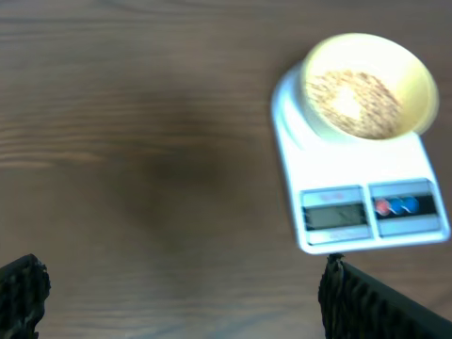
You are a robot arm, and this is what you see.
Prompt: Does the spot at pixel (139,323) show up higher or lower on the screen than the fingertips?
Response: lower

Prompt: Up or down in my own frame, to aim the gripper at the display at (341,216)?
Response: down

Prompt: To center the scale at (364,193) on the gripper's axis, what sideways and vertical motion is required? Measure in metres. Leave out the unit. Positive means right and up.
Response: 0.181, -0.086

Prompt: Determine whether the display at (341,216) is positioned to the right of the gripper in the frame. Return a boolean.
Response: true

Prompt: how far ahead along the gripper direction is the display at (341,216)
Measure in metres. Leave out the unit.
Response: 0.184

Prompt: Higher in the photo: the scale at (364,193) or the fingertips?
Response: the scale at (364,193)

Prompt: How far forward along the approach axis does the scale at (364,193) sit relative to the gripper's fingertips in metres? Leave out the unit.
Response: 0.198

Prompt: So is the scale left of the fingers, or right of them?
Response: right

